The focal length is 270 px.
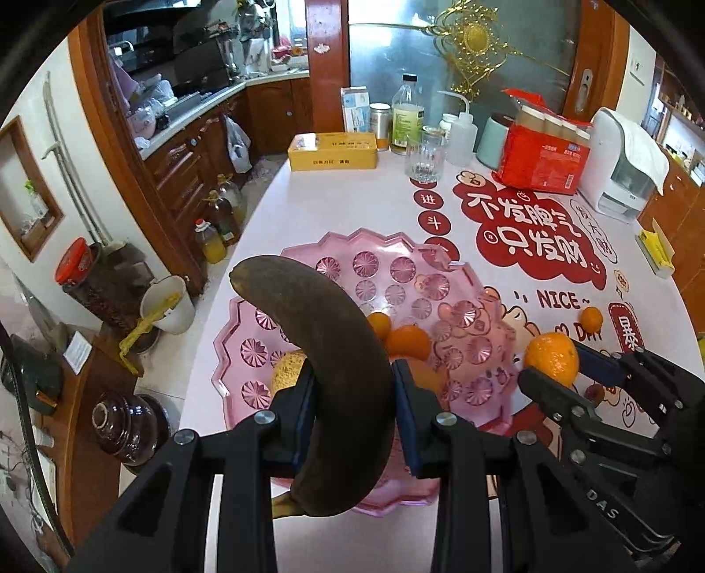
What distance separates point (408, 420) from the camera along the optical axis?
0.080m

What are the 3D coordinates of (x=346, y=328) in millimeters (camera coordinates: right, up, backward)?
(-2, -12, -108)

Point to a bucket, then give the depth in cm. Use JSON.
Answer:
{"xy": [170, 304], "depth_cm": 102.0}

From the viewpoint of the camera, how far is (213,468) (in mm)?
63

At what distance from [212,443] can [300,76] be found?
83.24 inches

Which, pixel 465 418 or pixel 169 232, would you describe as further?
pixel 169 232

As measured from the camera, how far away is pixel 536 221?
1.415 ft

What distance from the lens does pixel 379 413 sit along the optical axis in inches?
3.91

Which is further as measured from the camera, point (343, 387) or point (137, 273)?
point (137, 273)

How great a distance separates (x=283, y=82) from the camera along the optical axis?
143.7cm

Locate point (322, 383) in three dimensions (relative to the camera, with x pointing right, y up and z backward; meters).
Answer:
(-0.011, -0.033, -0.102)

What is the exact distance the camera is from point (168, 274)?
1079 millimetres

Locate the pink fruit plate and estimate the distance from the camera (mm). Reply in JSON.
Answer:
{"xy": [388, 273], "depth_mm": 304}

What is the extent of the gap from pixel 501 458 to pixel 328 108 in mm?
706

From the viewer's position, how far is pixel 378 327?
0.272m

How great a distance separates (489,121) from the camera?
469 millimetres

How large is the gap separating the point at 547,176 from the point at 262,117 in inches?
78.00

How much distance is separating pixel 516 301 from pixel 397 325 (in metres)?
0.181

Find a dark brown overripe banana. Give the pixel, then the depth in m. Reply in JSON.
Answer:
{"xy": [326, 362], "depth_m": 0.103}
